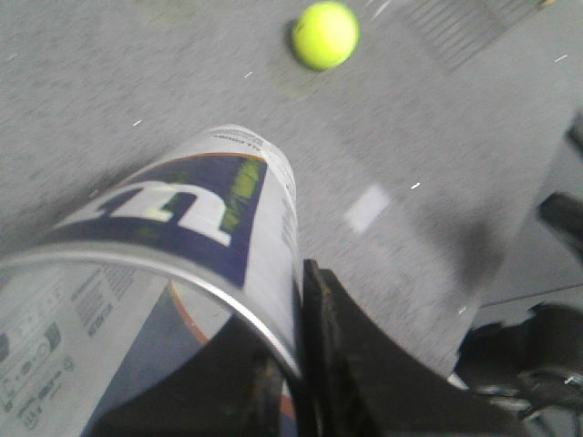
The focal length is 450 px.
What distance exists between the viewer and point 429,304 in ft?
1.422

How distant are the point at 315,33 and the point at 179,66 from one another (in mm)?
143

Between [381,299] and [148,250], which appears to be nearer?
[148,250]

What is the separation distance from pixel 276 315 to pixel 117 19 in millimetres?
362

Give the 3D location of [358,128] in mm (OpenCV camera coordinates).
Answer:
(71, -74, 479)

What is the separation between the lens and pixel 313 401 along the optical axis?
0.291 feet

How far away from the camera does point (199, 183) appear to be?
129mm

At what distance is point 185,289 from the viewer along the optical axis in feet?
0.577

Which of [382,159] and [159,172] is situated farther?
[382,159]

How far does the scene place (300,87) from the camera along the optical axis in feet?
1.497

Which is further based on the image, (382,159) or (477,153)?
(477,153)

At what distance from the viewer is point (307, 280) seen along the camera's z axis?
0.392 ft

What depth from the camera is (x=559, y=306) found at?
49.2 cm

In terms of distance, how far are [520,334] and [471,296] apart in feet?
0.258

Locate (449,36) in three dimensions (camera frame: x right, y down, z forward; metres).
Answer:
(0.230, -0.236, 0.658)

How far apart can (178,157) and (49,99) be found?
0.219 m

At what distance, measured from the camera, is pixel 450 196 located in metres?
0.514

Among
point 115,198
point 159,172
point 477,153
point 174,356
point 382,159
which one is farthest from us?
point 477,153

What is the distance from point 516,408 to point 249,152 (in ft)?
1.572

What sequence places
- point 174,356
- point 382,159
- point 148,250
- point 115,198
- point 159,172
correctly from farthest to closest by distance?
point 382,159 > point 174,356 > point 159,172 > point 115,198 > point 148,250

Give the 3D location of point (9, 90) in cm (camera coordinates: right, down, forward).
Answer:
(-19.5, -7.4, 31.1)

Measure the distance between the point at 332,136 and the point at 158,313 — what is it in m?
0.319

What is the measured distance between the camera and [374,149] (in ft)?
1.568
